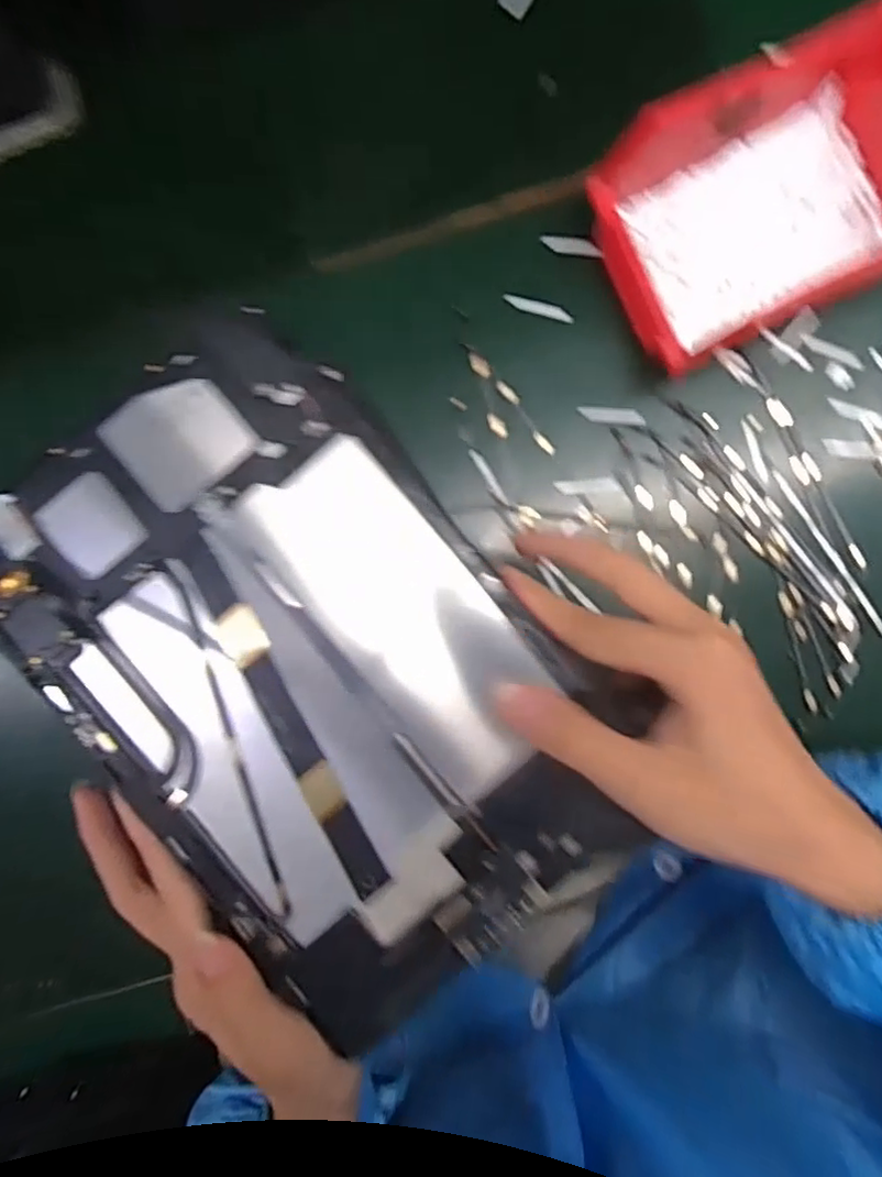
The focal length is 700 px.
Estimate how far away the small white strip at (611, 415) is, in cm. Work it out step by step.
Endpoints: (581, 415), (644, 418)
Physical size ≈ 3.5 cm
Size in the image = √((644 - 581)² + (418 - 415)²) = 63 px
Distance from the camera = focal length × physical size / size in the image = 700 × 3.5 / 63 = 38.9 cm
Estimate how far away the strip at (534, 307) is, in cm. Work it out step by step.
Endpoints: (503, 299), (574, 319)
Physical size ≈ 4.1 cm
Size in the image = √((574 - 503)² + (319 - 299)²) = 74 px
Distance from the camera = focal length × physical size / size in the image = 700 × 4.1 / 74 = 38.8 cm
